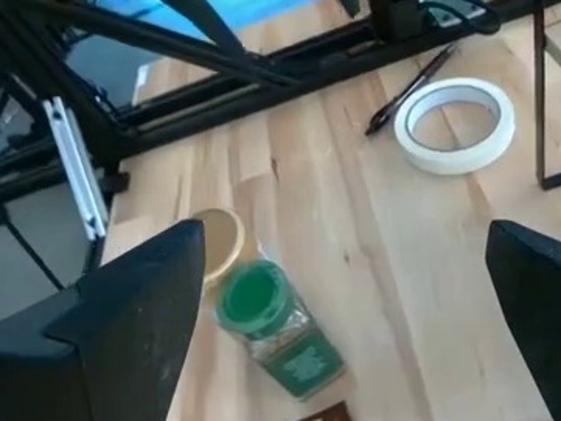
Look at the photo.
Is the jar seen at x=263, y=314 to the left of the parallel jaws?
yes
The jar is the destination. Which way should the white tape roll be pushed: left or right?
left
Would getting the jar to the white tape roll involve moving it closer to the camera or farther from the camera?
farther
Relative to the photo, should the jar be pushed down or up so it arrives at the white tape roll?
up
